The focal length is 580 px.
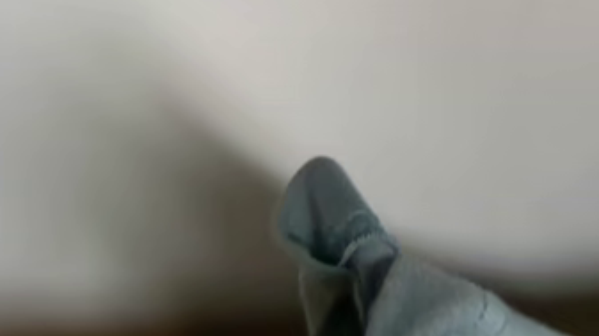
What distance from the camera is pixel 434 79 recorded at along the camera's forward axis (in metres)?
0.315

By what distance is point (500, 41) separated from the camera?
298mm

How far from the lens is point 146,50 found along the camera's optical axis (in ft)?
0.941

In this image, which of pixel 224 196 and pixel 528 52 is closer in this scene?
pixel 528 52

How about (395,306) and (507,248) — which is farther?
(507,248)

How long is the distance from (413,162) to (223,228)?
0.434 feet

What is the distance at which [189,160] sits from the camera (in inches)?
13.58

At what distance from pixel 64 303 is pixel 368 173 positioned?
0.238m

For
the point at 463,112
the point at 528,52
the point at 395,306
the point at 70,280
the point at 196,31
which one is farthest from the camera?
the point at 70,280

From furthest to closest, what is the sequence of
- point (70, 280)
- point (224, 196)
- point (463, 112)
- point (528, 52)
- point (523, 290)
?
point (523, 290) > point (70, 280) > point (224, 196) > point (463, 112) > point (528, 52)

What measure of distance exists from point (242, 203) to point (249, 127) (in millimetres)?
67

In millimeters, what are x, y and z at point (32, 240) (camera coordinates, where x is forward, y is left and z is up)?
(384, 162, -44)

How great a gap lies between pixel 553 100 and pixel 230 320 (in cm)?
30.5

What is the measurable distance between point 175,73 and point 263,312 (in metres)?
0.248

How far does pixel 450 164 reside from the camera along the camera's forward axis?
1.209 feet

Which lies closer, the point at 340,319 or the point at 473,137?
the point at 340,319

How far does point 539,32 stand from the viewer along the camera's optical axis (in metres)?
0.296

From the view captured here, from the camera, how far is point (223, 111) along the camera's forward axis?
0.319 m

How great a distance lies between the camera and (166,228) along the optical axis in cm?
38.8

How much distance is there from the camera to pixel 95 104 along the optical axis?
0.309 metres

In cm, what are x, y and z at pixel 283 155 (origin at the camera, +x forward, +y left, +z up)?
(34.9, 0.8, 0.8)

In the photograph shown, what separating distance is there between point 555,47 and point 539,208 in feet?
0.502

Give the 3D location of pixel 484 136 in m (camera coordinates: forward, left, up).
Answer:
(0.352, -0.116, 0.020)
